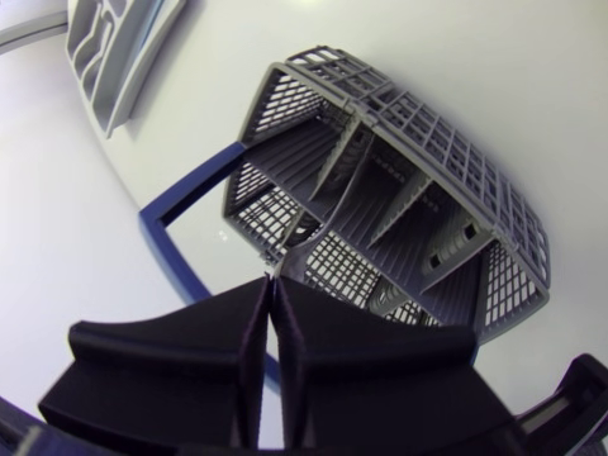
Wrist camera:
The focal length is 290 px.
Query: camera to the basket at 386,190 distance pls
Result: ~22.9 centimeters.
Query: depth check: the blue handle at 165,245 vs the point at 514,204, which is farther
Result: The point at 514,204.
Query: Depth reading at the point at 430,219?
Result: ~23.1 centimeters.
